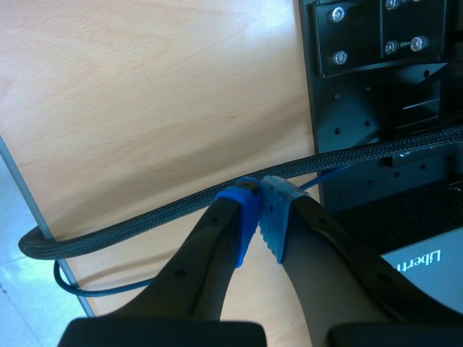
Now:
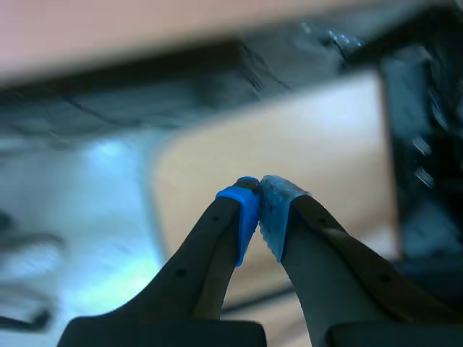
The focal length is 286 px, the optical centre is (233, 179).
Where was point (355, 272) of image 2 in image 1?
on the gripper
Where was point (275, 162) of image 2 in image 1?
[131, 18]
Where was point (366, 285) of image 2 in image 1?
on the gripper
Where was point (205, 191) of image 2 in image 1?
[31, 64]
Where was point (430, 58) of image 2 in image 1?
out of view
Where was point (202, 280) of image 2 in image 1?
on the gripper
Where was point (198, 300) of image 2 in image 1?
on the gripper
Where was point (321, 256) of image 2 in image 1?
on the gripper
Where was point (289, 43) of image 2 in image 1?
out of view
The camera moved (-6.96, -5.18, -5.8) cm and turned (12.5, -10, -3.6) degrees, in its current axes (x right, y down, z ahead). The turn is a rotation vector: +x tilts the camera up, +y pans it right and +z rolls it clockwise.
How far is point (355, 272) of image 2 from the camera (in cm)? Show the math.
In image 1: it moves with the camera, so can't triangulate
Estimated depth ≈ 6.7 cm
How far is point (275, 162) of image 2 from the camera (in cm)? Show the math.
In image 1: (131, 18)
Lens distortion: small
Without the rotation = (131, 18) rotated by (-12.5, 10, 3.6) degrees = (198, 93)
Disparity in x = 198 - 275 = -77 px
Pixels from centre = 198 - 233 = -35 px
Depth = (focal length · move right - pixels from centre · move ahead) / disparity = (286 · (-6.96) - (-35) · (-5.8)) / (-77) = (-1990.56 - 203) / (-77) = -2193.56 / (-77) = 28.5 cm
